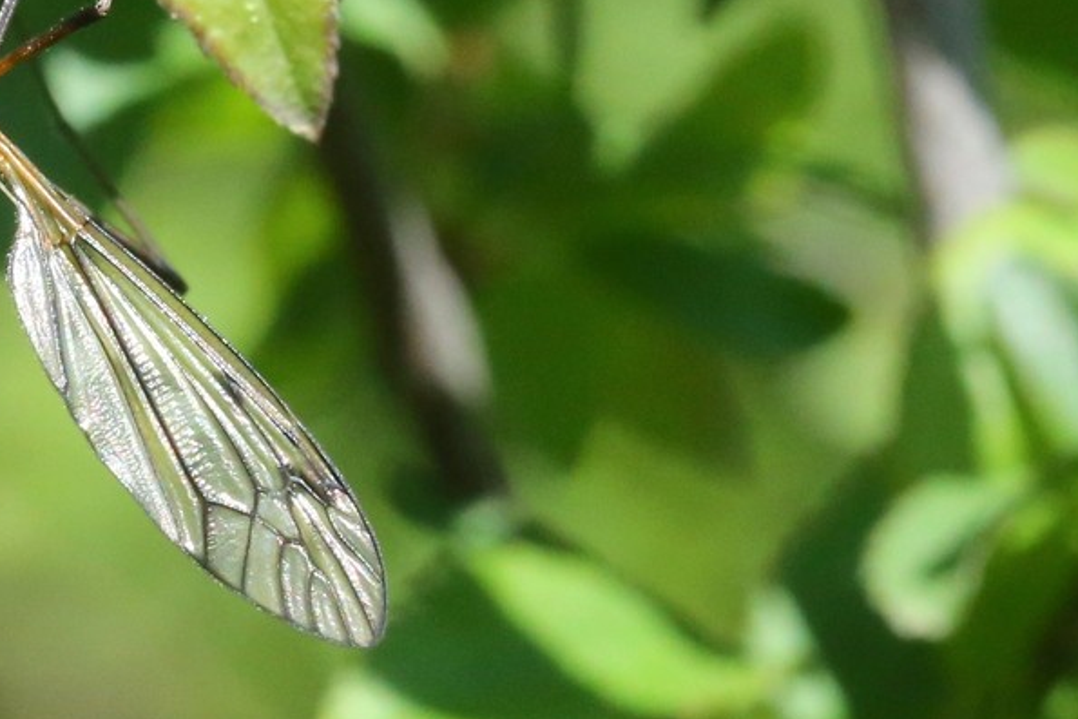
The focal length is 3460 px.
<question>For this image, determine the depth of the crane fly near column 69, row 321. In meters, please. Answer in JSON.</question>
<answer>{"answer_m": 0.146}</answer>
